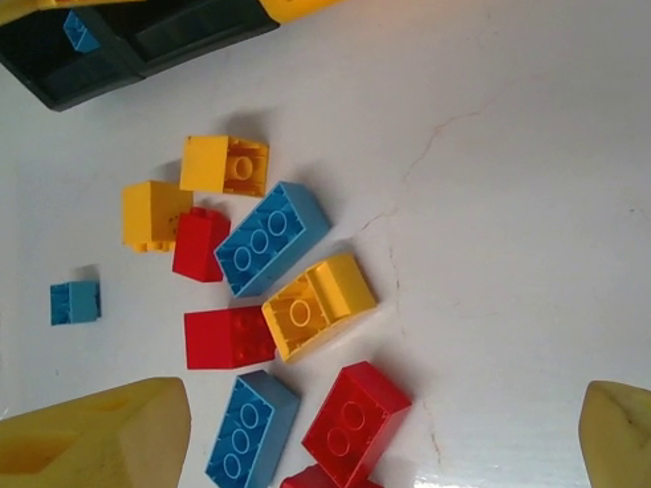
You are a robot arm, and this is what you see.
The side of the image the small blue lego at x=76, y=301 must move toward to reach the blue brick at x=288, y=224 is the right.
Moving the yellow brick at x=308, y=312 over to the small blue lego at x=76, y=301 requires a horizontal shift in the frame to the left.
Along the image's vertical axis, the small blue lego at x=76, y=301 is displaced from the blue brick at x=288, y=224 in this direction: down.
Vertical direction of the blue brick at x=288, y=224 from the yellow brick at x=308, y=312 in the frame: up
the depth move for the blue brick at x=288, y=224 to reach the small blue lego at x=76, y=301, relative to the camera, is farther
